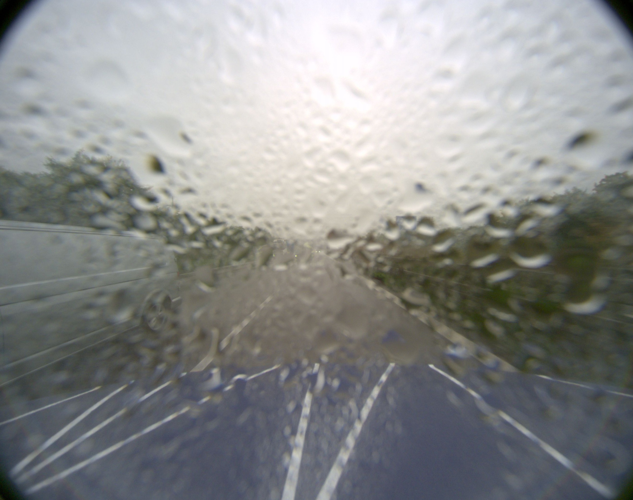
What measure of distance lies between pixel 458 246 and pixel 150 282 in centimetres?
5018

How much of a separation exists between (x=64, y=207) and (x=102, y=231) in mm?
2803

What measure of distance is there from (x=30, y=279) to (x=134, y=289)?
1.31 metres

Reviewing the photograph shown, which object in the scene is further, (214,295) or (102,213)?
(102,213)

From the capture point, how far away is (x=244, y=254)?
166 ft

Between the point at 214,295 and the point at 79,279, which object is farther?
the point at 214,295

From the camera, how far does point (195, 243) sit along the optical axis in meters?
35.7

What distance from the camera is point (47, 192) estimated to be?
16126mm

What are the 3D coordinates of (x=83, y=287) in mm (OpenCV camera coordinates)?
(-3083, 456, 2921)

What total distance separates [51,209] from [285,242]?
31.3 m

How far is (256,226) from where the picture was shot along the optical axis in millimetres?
78705

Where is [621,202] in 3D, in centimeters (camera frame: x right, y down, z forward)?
(3047, -498, 2232)

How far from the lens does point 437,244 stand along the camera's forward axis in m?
52.5

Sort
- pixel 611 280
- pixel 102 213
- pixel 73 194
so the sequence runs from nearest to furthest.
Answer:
pixel 611 280 < pixel 73 194 < pixel 102 213

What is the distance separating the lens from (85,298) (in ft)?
9.55

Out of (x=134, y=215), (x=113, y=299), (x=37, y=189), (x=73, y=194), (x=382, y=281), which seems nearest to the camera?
(x=113, y=299)

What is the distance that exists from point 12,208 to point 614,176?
5256 cm

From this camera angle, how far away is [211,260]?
3398 centimetres

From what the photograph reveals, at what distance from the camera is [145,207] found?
25.3 m

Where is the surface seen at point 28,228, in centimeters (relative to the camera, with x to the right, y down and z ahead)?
(-2110, -176, 1623)

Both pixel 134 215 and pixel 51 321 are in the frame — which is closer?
pixel 51 321

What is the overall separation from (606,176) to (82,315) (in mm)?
40839

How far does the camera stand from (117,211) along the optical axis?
2101 cm
